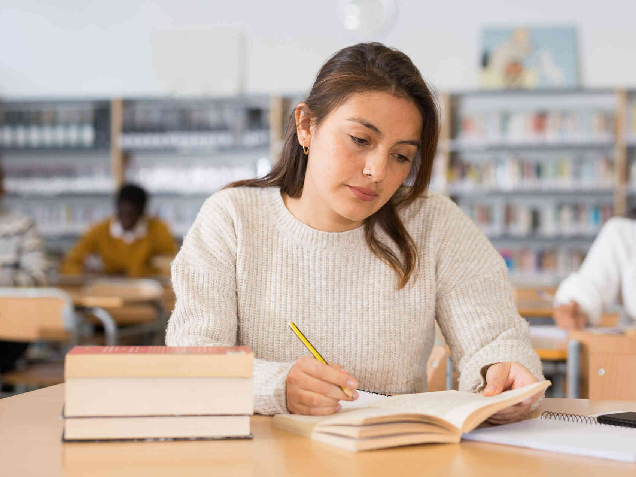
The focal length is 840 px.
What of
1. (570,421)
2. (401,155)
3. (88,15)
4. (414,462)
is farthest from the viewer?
(88,15)

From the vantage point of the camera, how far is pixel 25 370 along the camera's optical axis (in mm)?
3708

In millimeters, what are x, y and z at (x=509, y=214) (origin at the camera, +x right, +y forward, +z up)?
(1386, 6046, 172)

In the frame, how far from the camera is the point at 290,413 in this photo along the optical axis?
113 centimetres

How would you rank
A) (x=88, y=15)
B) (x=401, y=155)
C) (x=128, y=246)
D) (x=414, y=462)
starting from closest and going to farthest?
(x=414, y=462) < (x=401, y=155) < (x=128, y=246) < (x=88, y=15)

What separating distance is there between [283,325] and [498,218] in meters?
4.78

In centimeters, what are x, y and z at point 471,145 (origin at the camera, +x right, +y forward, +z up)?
(110, 600, 67)

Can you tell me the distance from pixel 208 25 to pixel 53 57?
1.31m

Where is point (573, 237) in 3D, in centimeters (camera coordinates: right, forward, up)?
(183, 596, 0)

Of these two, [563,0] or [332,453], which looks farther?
[563,0]

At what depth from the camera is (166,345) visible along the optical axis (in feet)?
3.97

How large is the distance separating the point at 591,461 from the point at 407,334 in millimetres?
594

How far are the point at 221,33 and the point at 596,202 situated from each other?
3.12 m

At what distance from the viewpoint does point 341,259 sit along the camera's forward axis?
1499 mm

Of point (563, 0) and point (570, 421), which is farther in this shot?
point (563, 0)

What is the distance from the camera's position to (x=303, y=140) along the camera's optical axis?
150 cm

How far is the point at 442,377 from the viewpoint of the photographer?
70.5 inches

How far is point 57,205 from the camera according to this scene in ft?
22.4

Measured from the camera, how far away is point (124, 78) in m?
6.78

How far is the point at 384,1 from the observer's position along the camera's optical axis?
622cm

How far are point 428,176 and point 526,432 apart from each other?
2.10ft

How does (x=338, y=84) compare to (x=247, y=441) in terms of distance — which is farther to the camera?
(x=338, y=84)

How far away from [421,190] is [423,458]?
73cm
